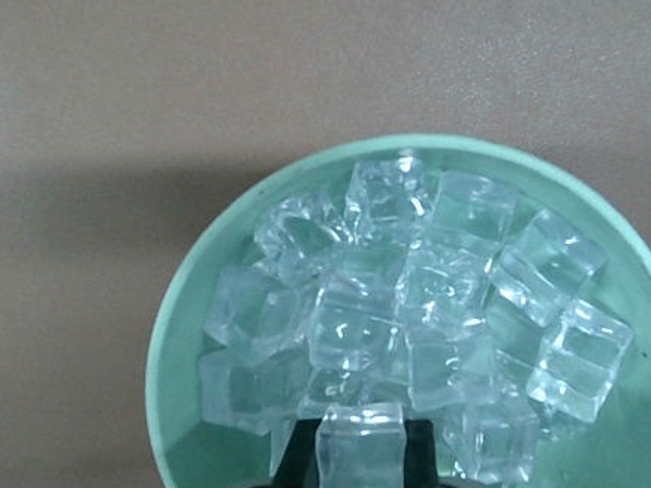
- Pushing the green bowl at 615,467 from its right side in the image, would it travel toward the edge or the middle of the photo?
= the middle
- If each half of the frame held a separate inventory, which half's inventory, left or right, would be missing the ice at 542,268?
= left
